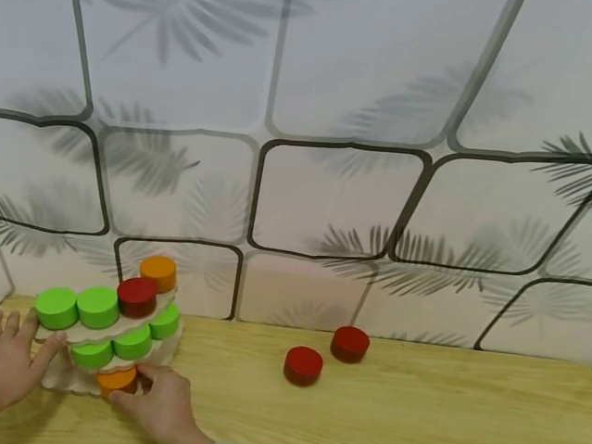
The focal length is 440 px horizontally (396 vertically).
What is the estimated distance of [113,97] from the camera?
1.528ft

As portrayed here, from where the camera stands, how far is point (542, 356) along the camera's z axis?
31.80 inches

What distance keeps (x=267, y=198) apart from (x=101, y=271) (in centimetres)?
29.6

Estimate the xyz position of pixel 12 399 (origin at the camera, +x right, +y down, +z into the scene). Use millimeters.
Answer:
(-308, 219, 432)

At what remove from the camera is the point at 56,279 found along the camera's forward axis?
25.88 inches

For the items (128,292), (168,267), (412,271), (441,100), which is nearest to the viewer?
(441,100)

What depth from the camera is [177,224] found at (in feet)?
1.97

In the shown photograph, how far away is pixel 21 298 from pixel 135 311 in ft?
0.92

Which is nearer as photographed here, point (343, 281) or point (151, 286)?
point (151, 286)

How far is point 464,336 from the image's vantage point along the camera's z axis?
78.5cm

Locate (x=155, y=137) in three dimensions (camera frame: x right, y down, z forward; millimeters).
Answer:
(-163, -111, 504)

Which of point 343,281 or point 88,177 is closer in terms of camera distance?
point 88,177

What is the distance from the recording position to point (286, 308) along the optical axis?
2.377 ft

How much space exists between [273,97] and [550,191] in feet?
1.13

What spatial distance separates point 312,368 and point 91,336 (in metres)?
0.32

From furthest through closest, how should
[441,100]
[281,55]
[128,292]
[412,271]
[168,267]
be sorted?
1. [412,271]
2. [168,267]
3. [128,292]
4. [441,100]
5. [281,55]

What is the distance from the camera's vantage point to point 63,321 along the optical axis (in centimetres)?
52.5

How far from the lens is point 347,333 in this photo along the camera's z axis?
0.72 metres

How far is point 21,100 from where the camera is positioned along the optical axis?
0.46 meters

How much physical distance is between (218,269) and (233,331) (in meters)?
0.13

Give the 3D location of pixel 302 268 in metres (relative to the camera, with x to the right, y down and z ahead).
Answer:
(0.009, 0.075, 0.663)

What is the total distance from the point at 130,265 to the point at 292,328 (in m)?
0.30

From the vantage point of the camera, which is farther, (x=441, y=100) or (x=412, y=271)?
(x=412, y=271)
